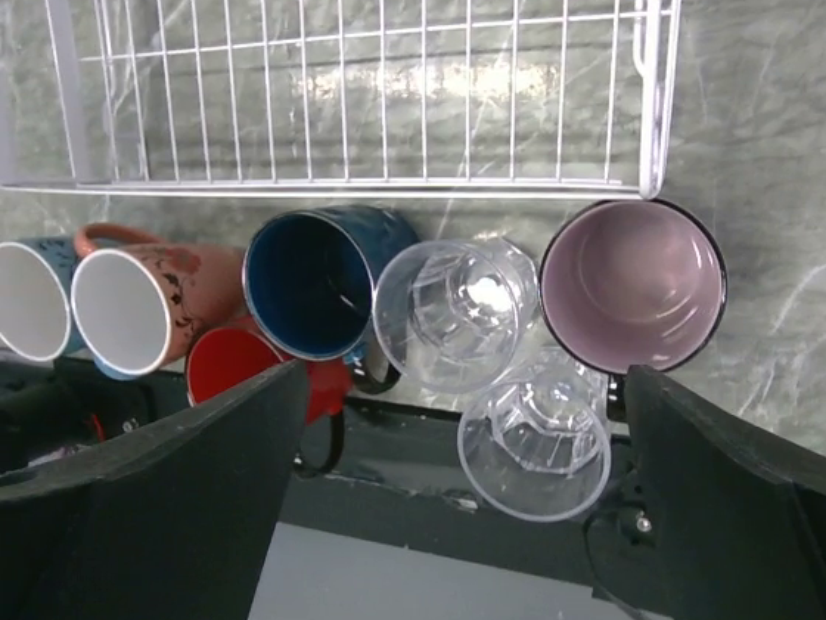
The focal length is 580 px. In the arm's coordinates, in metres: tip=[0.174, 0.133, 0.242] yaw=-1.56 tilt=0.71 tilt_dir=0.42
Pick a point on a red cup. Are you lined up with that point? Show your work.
Red cup: at (230, 353)
Where the gripper would land if lowered vertically: (598, 252)
Gap right in the picture: about -0.236 m
Gap up in the picture: about -0.070 m
Picture right, in the arm's axes = (cos(yaw), sin(yaw)) = (cos(-1.56), sin(-1.56)) = (0.011, -1.000)
Picture up, in the arm's axes = (-sin(yaw), cos(yaw)) = (1.000, 0.011)
Move = gap right * picture right + gap up * picture up = -0.236 * (0.011, -1.000) + (-0.070) * (1.000, 0.011) = (-0.073, 0.235) m
Target = tip + move = (0.174, 0.133) + (-0.073, 0.235) = (0.101, 0.368) m
Distance to move = sqrt((-0.073)^2 + 0.235^2) = 0.246 m
Lined up (within 0.02 m)? 0.246 >= 0.02, so no
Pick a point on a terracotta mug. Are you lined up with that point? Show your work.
Terracotta mug: at (145, 294)
Where the gripper would land if lowered vertically: (598, 252)
Gap right in the picture: about -0.286 m
Gap up in the picture: about -0.028 m
Picture right, in the arm's axes = (cos(yaw), sin(yaw)) = (cos(-1.56), sin(-1.56)) = (0.011, -1.000)
Picture up, in the arm's axes = (-sin(yaw), cos(yaw)) = (1.000, 0.011)
Move = gap right * picture right + gap up * picture up = -0.286 * (0.011, -1.000) + (-0.028) * (1.000, 0.011) = (-0.031, 0.286) m
Target = tip + move = (0.174, 0.133) + (-0.031, 0.286) = (0.143, 0.419) m
Distance to move = sqrt((-0.031)^2 + 0.286^2) = 0.288 m
Lined up (within 0.02 m)? 0.288 >= 0.02, so no
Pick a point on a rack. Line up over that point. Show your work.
Rack: at (244, 76)
Where the gripper would land if lowered vertically: (598, 252)
Gap right in the picture: about -0.254 m
Gap up in the picture: about 0.117 m
Picture right, in the arm's axes = (cos(yaw), sin(yaw)) = (cos(-1.56), sin(-1.56)) = (0.011, -1.000)
Picture up, in the arm's axes = (-sin(yaw), cos(yaw)) = (1.000, 0.011)
Move = gap right * picture right + gap up * picture up = -0.254 * (0.011, -1.000) + 0.117 * (1.000, 0.011) = (0.114, 0.255) m
Target = tip + move = (0.174, 0.133) + (0.114, 0.255) = (0.288, 0.388) m
Distance to move = sqrt(0.114^2 + 0.255^2) = 0.279 m
Already lined up (within 0.02 m)? 0.279 >= 0.02, so no
